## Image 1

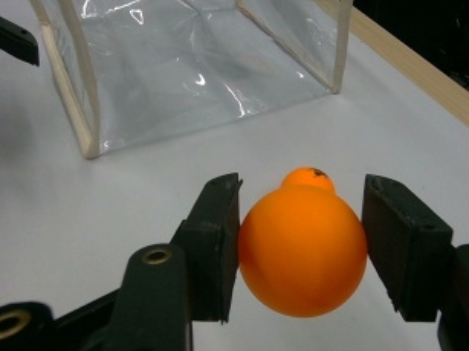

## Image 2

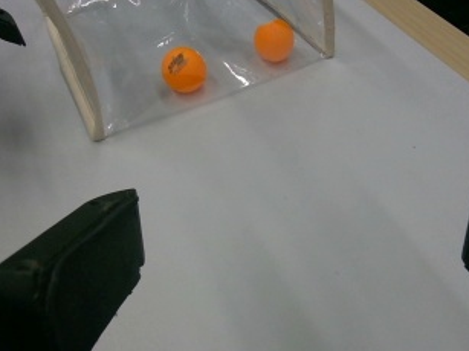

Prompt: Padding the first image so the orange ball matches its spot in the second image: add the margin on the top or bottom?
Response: bottom

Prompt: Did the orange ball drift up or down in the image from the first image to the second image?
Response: up

